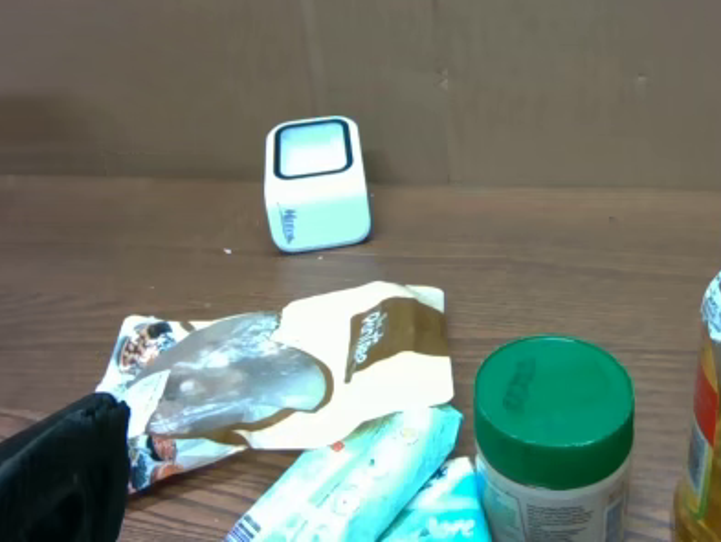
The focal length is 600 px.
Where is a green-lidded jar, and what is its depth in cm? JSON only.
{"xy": [554, 394], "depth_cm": 24.2}
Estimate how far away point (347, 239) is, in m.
0.55
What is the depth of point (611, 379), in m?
0.24
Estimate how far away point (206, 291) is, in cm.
49.6
